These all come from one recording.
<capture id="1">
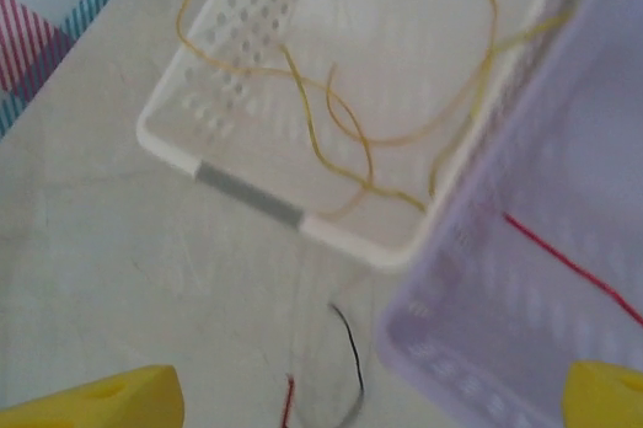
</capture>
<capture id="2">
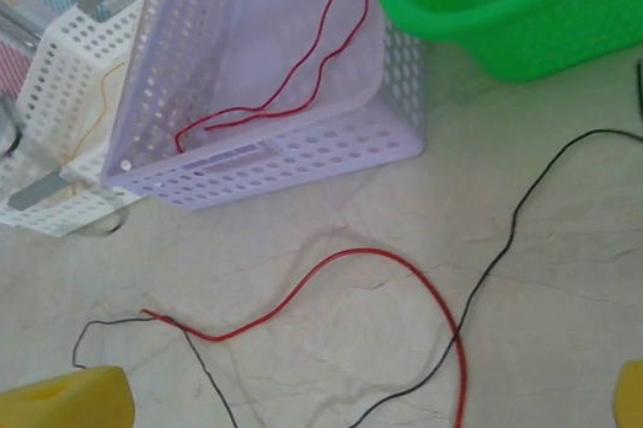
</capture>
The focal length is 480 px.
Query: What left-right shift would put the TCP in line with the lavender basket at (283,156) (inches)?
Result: left: 2.2
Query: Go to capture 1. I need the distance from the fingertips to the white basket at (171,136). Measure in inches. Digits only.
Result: 11.4
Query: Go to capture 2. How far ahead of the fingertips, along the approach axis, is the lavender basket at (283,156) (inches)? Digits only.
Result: 9.5
